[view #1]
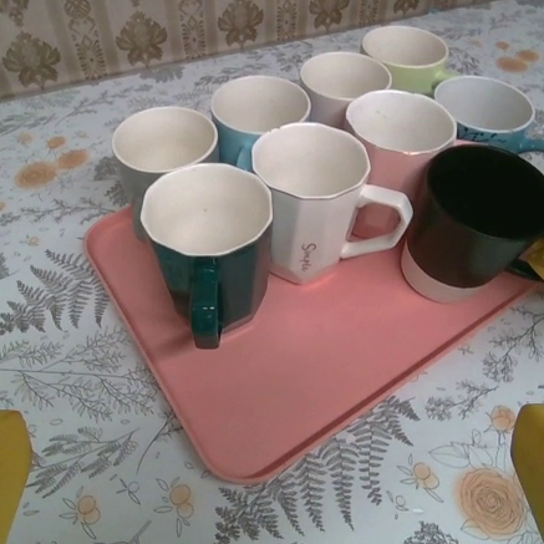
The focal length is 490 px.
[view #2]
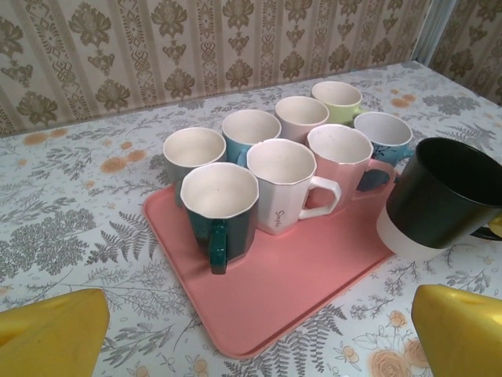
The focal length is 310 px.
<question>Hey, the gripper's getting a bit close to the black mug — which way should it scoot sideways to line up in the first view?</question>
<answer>right</answer>
